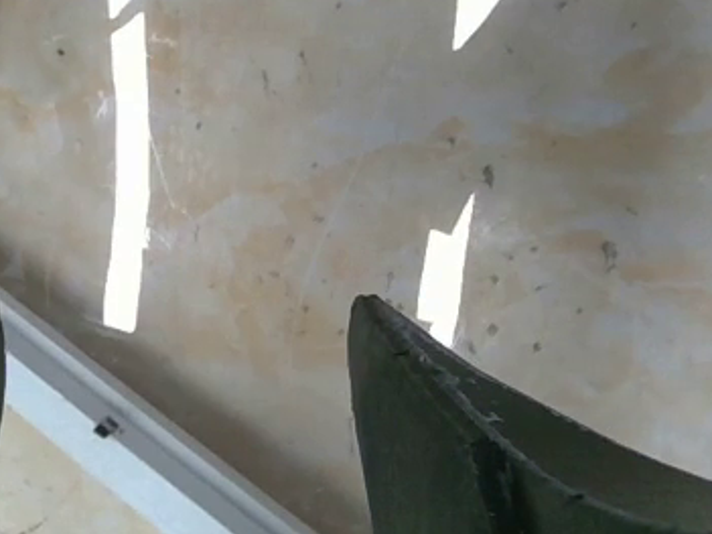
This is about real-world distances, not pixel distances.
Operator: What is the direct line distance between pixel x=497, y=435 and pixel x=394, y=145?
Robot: 12.2 centimetres
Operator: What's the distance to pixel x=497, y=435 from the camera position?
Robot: 9.3 centimetres
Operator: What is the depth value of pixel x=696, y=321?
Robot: 19.8 centimetres
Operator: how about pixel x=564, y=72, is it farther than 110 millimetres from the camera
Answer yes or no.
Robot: yes
